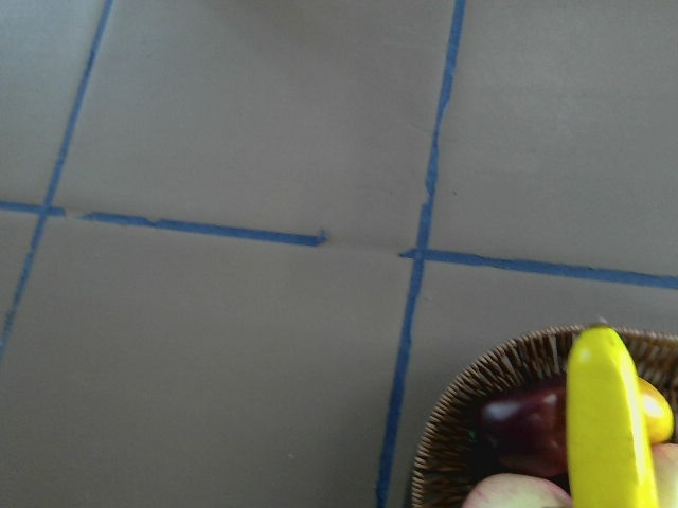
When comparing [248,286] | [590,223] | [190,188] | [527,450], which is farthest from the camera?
[190,188]

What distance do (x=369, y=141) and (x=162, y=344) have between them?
0.267 metres

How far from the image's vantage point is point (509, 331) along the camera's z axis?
386 mm

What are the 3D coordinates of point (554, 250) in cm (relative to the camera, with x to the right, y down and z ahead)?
(17.2, -0.2, 39.3)

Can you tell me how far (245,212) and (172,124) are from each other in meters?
0.133

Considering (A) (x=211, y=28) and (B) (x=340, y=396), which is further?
(A) (x=211, y=28)

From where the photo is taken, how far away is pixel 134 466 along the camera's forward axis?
430 mm

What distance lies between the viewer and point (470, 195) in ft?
1.374

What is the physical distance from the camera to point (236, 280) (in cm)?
44.9

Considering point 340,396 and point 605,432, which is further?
point 340,396

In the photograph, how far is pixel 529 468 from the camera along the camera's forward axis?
31.5 cm

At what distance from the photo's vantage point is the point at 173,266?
46.7cm

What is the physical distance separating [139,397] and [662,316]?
1.438 feet

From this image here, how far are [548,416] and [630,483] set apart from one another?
6.0 centimetres

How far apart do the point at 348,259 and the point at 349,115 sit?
139 millimetres

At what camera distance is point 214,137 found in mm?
490

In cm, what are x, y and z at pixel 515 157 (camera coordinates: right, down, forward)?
(14.9, -8.1, 41.8)

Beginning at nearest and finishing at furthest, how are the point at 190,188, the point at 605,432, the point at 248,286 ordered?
the point at 605,432 → the point at 248,286 → the point at 190,188

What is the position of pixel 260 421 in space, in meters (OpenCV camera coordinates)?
(-0.068, 0.144, 0.415)

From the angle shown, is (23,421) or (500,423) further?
(23,421)

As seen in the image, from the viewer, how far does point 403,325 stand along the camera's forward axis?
0.406 meters

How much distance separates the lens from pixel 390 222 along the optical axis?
42.9 cm

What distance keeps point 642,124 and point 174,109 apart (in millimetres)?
436
